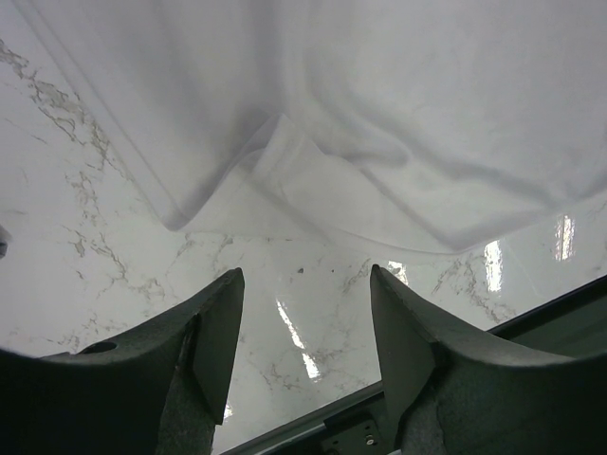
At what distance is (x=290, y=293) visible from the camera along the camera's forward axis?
0.308 meters

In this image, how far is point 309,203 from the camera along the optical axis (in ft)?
0.795

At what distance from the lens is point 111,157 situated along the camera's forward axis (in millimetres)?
221

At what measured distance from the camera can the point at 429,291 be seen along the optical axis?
35.0 cm

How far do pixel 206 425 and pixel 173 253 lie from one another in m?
0.182

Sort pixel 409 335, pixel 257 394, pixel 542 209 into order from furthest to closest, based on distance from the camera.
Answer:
pixel 257 394 > pixel 542 209 > pixel 409 335

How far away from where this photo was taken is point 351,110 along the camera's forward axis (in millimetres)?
243

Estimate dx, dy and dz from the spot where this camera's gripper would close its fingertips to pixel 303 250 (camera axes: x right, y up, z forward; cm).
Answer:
(-0.2, 0.2, 14.1)

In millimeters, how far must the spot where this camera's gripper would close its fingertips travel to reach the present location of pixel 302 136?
97

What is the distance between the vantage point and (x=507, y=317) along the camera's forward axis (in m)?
0.403

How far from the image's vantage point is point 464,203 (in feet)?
1.007

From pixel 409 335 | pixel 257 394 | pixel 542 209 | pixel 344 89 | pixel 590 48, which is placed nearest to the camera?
pixel 409 335

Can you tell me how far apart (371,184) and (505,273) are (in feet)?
0.686

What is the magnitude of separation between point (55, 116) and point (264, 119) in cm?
11.6

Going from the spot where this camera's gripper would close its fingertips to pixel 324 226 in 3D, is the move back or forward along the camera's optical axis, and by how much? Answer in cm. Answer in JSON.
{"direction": "forward", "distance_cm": 11.1}

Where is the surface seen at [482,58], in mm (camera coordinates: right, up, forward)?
(117, 115, 249)

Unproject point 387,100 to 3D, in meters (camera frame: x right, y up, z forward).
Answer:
(0.052, 0.086, 0.246)

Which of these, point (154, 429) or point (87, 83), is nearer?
point (154, 429)

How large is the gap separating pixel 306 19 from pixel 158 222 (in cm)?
15.7

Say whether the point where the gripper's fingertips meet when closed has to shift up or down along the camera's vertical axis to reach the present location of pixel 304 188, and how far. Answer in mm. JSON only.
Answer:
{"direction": "up", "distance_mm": 44}

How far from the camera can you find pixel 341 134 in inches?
9.84

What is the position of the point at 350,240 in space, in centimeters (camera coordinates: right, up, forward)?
(2.9, -0.8, 26.4)

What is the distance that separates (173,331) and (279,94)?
0.178 metres

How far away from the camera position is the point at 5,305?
250mm

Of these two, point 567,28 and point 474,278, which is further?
point 474,278

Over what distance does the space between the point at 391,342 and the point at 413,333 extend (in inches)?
1.07

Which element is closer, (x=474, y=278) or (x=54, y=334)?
(x=54, y=334)
